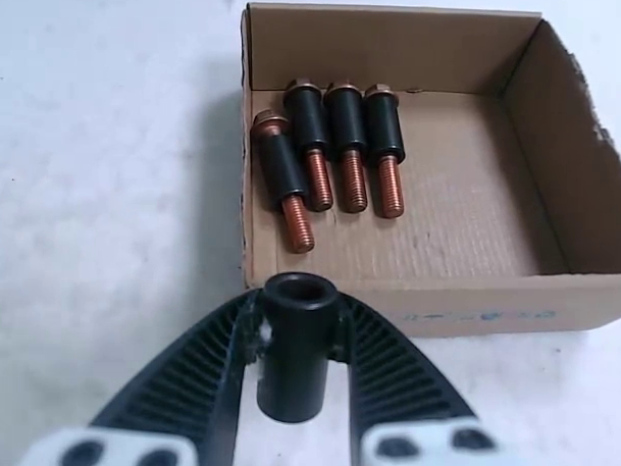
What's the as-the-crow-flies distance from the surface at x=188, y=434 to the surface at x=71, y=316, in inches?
Best guess: 5.2 in.
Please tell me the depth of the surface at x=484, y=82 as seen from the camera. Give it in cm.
Roughly 25.8 cm.
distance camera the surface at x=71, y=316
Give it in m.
I'd say 0.187 m.
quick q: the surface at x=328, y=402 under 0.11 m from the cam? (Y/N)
N.
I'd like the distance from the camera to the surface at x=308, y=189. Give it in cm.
That's 21.3 cm.
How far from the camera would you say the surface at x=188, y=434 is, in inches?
Roughly 3.1 in.
